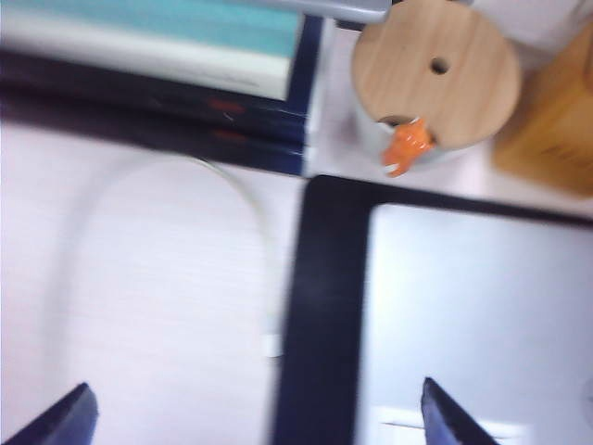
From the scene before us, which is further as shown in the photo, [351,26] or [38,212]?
[351,26]

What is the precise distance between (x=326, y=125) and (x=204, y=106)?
0.098 meters

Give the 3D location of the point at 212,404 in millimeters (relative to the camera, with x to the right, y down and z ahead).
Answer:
(-58, 120, 277)

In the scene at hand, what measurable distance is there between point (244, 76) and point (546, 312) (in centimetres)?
25.4

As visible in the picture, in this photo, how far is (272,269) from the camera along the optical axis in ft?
0.983

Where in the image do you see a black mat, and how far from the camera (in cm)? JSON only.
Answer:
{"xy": [324, 307], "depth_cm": 29.2}

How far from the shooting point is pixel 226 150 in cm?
30.2

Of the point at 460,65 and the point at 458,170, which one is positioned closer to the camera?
the point at 460,65

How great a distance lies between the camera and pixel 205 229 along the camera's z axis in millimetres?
303

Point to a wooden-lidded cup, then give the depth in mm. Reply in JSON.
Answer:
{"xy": [435, 69], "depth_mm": 265}

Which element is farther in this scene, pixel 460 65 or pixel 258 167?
pixel 258 167

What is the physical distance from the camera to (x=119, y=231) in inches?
11.72

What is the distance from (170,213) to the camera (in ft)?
0.995

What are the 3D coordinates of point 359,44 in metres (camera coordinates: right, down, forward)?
(0.035, -0.107, 0.256)

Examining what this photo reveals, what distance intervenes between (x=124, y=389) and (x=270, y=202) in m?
0.158

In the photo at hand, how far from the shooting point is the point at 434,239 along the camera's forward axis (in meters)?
0.293

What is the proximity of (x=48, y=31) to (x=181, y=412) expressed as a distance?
25.2 cm

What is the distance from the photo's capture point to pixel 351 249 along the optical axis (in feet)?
0.996

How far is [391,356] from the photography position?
0.891 feet
